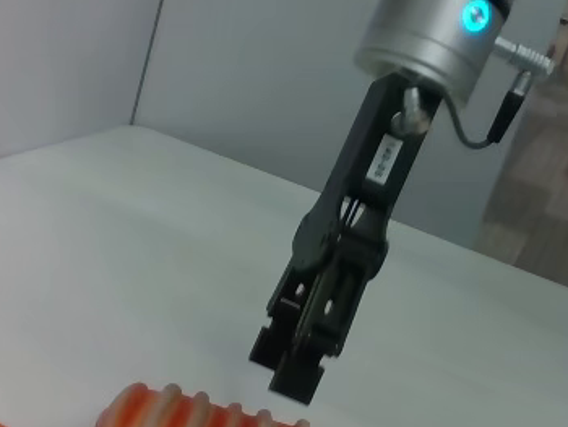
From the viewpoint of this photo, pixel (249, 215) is 31.0 in away.
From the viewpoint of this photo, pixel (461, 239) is 38.3 in away.
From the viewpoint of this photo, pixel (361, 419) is 20.9 in away.
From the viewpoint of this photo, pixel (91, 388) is 19.2 in away.
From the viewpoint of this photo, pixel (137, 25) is 34.6 in away.
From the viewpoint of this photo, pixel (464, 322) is 27.5 in away.
